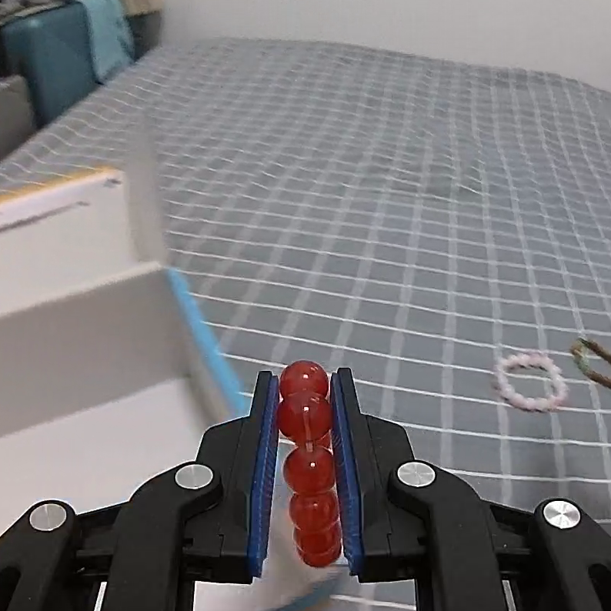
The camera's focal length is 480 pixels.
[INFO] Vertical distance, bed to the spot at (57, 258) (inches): 1.0
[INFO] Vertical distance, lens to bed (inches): 12.5
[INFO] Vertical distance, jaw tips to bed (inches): 8.2
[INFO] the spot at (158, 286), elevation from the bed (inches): 4.3
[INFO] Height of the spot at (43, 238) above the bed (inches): 1.8
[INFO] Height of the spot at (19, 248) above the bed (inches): 1.8
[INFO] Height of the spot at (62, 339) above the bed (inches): 3.4
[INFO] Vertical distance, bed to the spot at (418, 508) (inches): 9.6
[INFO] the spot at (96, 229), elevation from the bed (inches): 1.6
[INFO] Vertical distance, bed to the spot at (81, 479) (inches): 0.0
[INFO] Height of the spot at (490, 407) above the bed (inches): 0.0
